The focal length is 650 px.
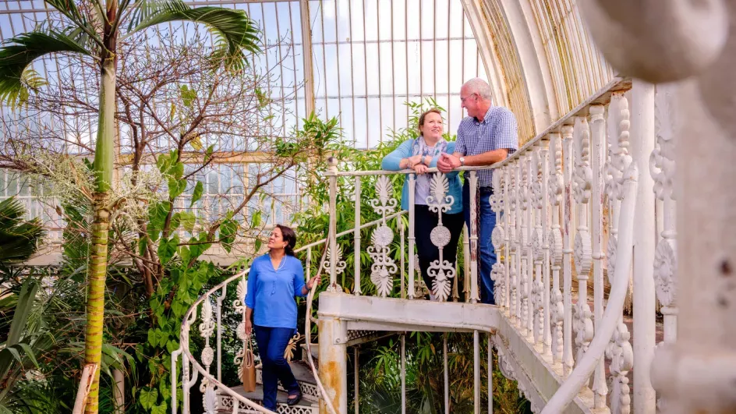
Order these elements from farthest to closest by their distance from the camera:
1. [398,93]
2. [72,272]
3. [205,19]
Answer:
[398,93], [72,272], [205,19]

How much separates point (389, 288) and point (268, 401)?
169cm

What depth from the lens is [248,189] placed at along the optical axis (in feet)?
23.2

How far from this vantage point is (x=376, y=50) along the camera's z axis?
11961 mm

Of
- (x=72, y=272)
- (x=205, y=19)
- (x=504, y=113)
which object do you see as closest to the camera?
(x=504, y=113)

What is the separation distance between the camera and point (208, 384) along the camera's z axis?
548cm

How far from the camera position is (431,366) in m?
6.19

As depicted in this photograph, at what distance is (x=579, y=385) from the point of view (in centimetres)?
173

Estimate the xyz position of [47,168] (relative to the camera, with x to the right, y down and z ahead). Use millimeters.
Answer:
(-2196, -262, 4488)

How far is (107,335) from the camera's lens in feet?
21.5

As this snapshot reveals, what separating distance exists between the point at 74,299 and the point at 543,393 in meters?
5.15

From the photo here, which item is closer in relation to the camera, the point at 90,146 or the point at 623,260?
the point at 623,260

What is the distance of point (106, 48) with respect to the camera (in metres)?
4.48

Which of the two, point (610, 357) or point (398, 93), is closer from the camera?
point (610, 357)

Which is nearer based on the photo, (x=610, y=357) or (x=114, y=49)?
(x=610, y=357)

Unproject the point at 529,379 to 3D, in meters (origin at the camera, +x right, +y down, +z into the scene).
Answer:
(0.70, 0.75, 2.86)

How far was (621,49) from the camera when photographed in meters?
0.34

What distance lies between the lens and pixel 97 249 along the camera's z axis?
4414 mm

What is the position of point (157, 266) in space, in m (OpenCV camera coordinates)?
(-2.17, 0.61, 6.72)

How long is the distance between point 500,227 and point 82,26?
3078mm

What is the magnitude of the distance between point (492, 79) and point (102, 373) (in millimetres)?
5918

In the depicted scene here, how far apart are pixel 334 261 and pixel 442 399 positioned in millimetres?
2191

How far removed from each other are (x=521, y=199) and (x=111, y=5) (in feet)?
10.7
